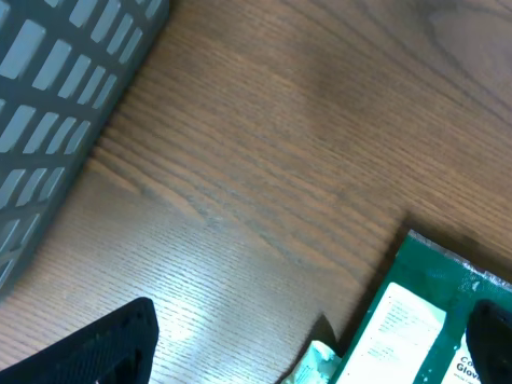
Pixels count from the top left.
Measured from the fingertips, the grey basket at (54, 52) is 17 cm away.
